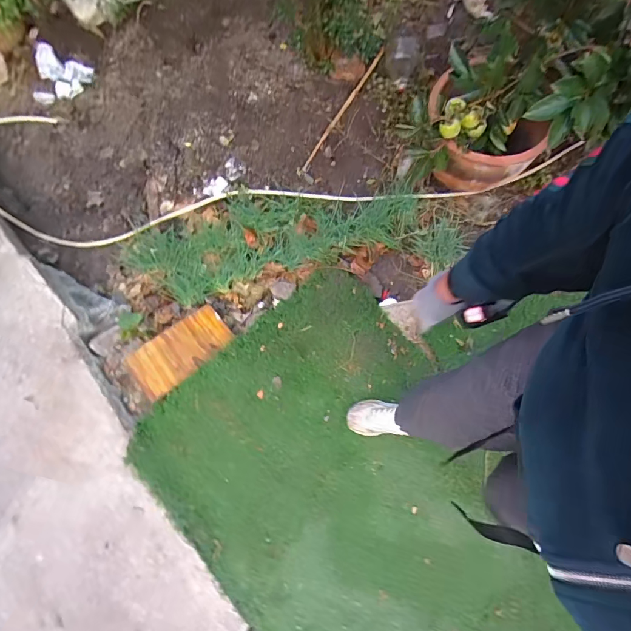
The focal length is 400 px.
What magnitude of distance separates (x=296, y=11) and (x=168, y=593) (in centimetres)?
189.1

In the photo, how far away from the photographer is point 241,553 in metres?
1.13

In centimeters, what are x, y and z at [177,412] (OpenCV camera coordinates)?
(-42.4, 29.9, 123.9)

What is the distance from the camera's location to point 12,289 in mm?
1337

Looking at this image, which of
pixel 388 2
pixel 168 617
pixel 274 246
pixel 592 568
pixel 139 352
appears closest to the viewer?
pixel 592 568

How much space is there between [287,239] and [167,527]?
3.255ft

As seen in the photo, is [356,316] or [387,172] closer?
[356,316]

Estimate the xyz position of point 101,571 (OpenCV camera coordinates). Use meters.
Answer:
(-0.605, 0.722, 1.139)

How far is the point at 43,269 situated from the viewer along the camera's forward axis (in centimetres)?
140.8

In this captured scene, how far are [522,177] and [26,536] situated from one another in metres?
2.14

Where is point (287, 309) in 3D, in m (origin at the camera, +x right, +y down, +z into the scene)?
(-0.099, -0.022, 1.417)

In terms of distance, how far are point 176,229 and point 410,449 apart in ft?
3.76

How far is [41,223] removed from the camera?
151.4cm

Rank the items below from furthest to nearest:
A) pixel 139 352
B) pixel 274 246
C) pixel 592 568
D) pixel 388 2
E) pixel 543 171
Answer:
1. pixel 388 2
2. pixel 543 171
3. pixel 274 246
4. pixel 139 352
5. pixel 592 568

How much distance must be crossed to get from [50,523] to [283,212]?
4.039ft

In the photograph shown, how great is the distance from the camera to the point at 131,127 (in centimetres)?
174.2

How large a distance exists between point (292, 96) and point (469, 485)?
61.64 inches

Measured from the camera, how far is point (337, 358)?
134.1cm

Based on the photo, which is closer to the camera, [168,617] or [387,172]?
[168,617]

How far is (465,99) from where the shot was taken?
126.9 centimetres

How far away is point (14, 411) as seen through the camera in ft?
4.07

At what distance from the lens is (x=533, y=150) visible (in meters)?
1.33
